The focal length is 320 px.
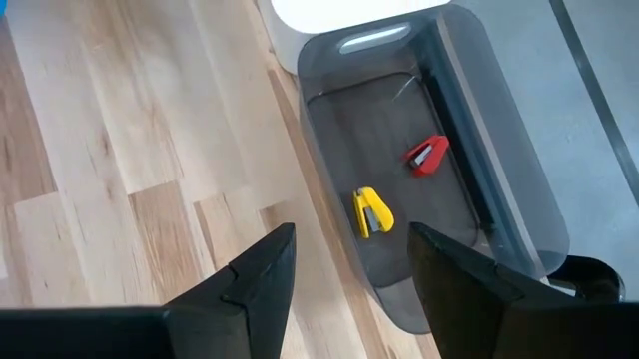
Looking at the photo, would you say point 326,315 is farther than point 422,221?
No

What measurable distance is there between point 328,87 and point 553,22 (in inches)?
65.26

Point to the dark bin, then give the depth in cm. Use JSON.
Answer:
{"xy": [419, 179], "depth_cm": 28.8}

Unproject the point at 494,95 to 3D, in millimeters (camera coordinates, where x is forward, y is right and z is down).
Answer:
(241, 127, -64)

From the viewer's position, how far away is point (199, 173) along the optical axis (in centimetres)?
25.8

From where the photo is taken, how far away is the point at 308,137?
0.259 meters

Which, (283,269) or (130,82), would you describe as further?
(130,82)

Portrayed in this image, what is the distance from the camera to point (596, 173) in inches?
53.79

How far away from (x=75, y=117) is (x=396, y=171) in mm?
263

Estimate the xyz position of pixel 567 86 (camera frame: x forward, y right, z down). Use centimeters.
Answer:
(139.9, 105.9, -41.0)

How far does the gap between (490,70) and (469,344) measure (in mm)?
221

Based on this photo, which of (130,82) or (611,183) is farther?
(611,183)

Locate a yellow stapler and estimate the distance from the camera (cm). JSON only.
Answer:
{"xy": [371, 211], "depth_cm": 25.7}

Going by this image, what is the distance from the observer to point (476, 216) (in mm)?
289

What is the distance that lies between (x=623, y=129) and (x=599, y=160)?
8.17 inches

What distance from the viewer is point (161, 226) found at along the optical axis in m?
0.248

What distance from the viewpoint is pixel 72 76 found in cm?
25.1

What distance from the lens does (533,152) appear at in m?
0.224

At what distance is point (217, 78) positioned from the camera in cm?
27.1
